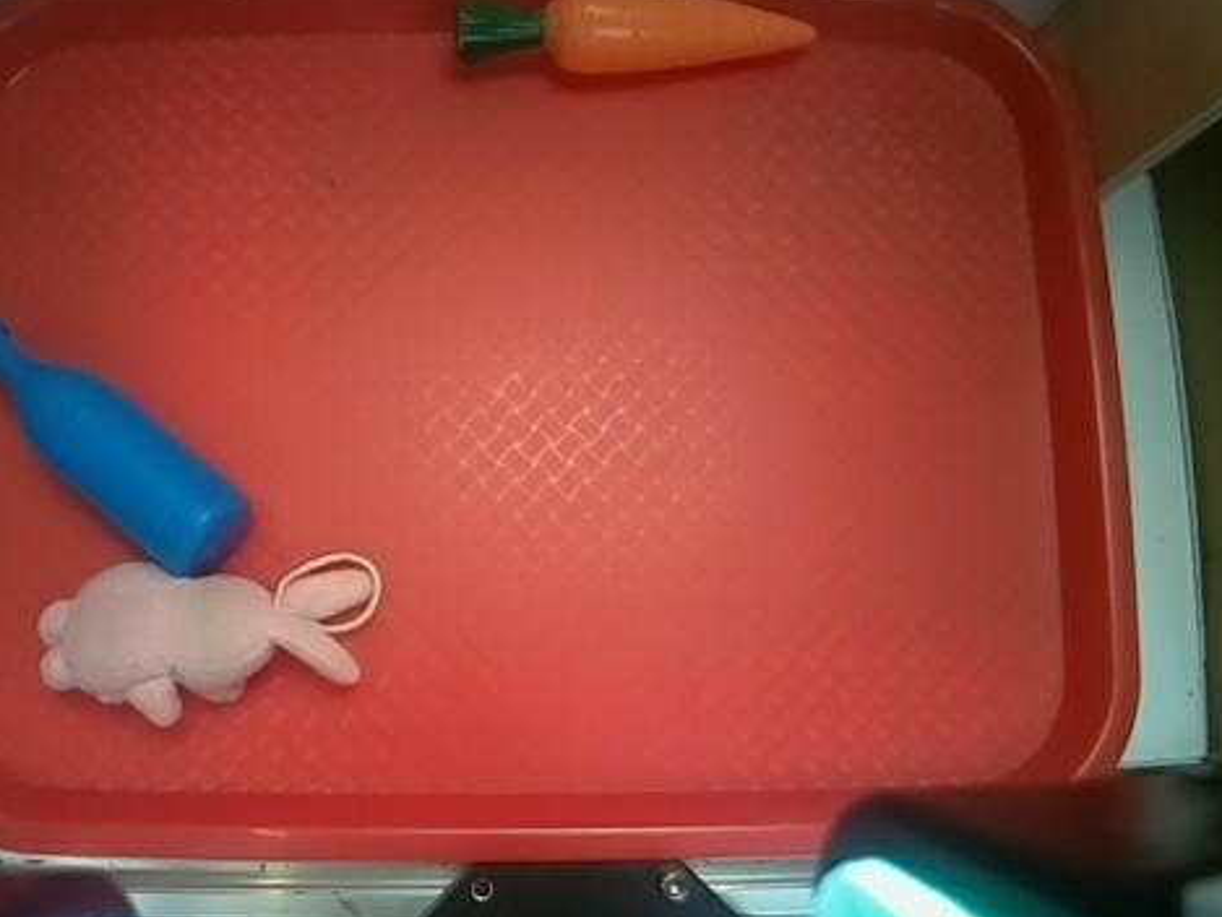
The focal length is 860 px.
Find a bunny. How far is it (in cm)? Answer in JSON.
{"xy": [188, 631], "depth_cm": 24.8}
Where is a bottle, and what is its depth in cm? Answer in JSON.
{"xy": [110, 454], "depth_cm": 25.5}
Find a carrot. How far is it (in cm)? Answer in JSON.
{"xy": [644, 29], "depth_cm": 28.1}
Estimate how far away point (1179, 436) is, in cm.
29.2
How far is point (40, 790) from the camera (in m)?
0.265
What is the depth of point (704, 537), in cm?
27.9
